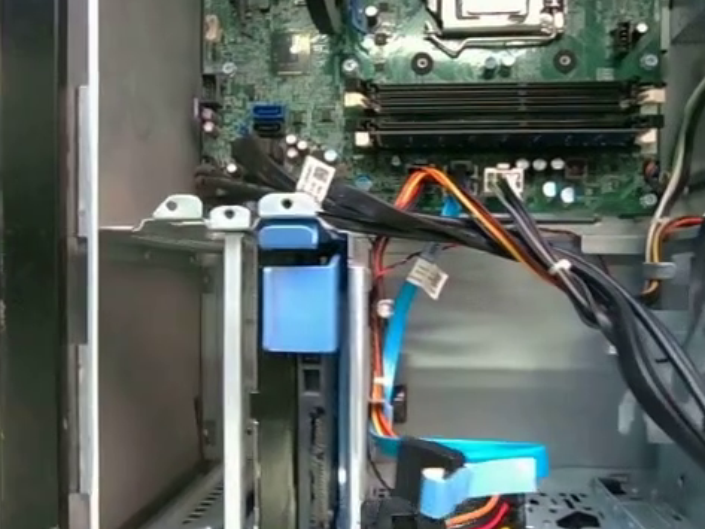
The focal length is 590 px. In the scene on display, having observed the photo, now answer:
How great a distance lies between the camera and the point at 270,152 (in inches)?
11.70

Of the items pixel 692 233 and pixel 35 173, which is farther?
pixel 692 233

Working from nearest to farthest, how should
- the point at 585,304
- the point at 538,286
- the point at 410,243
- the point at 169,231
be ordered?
the point at 169,231 → the point at 585,304 → the point at 410,243 → the point at 538,286

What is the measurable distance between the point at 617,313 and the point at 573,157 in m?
0.105

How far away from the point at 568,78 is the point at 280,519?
10.17 inches

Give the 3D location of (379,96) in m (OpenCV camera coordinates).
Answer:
(0.014, -0.087, 0.310)

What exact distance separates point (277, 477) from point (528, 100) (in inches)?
8.92

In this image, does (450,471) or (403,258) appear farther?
(403,258)

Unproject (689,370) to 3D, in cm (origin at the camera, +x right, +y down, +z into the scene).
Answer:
(12.7, 4.0, 21.5)

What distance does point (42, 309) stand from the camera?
0.168 m

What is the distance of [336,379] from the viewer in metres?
0.188

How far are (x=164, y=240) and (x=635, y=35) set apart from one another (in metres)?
0.256

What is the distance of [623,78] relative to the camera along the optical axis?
1.009ft

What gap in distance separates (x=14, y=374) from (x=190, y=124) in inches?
6.95

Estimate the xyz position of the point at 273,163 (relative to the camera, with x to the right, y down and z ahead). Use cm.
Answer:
(-3.5, -4.4, 26.3)

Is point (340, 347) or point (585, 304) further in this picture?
point (585, 304)

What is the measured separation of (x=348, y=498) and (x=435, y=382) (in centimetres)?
15.0

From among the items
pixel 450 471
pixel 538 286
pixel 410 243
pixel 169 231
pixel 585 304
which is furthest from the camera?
pixel 538 286

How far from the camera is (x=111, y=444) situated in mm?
220

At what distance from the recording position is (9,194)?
170 mm

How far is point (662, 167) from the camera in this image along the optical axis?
1.008 feet

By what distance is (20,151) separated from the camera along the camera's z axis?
0.558 feet

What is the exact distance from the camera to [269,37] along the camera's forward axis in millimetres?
327
